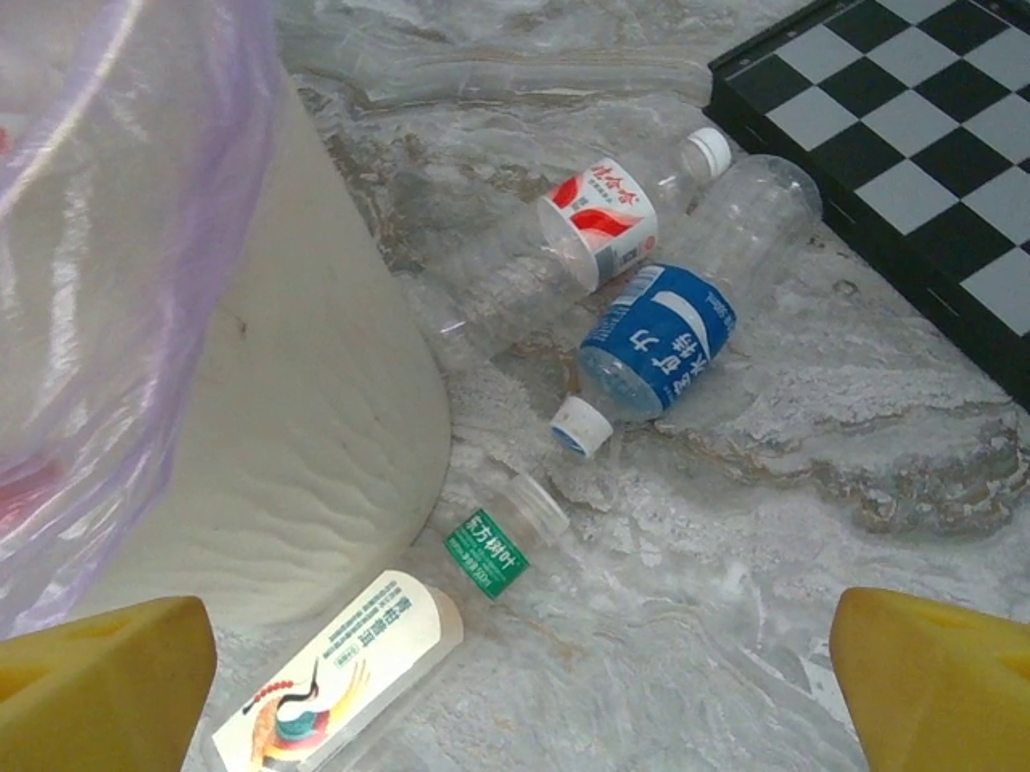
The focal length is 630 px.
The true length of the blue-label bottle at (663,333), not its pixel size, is 0.21 m.
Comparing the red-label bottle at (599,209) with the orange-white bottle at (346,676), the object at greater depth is the red-label bottle.
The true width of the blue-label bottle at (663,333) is 0.06 m.
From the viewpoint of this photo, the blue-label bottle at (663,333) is 0.32 m away.
